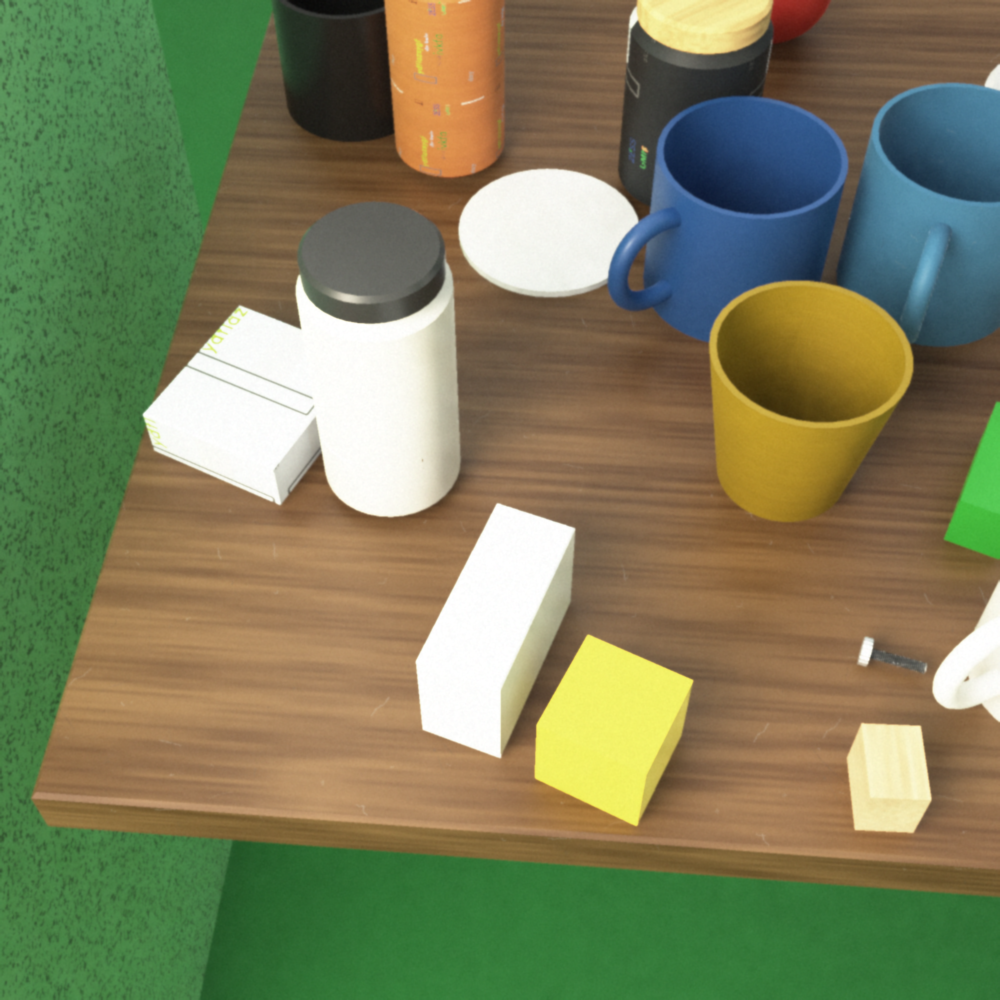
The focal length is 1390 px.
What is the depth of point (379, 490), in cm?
61.1
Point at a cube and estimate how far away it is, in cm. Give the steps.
Position in the image: (611, 729)
Edge pixels: (577, 797), (642, 659)
Apparent span = √((642 - 577)² + (797 - 659)²) = 153 px
Physical span ≈ 6.1 cm
Distance = focal length · physical span / apparent span = 1390 · 6.1 / 153 = 55.4 cm
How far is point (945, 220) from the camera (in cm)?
63.5
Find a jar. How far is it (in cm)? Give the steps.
Position in the image: (381, 355)
Edge pixels: (308, 364), (455, 353)
Apparent span = √((455 - 308)² + (364 - 353)²) = 147 px
Physical span ≈ 6.0 cm
Distance = focal length · physical span / apparent span = 1390 · 6.0 / 147 = 56.7 cm
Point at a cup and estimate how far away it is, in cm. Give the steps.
Position in the image: (802, 378)
Edge pixels: (725, 491), (850, 291)
Apparent span = √((850 - 725)² + (491 - 291)²) = 236 px
Physical span ≈ 10.4 cm
Distance = focal length · physical span / apparent span = 1390 · 10.4 / 236 = 61.3 cm
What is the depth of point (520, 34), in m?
0.86
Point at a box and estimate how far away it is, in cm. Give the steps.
Position in the image: (243, 408)
Edge pixels: (213, 475), (280, 322)
Apparent span = √((280 - 213)² + (475 - 322)²) = 167 px
Physical span ≈ 8.3 cm
Distance = focal length · physical span / apparent span = 1390 · 8.3 / 167 = 69.1 cm
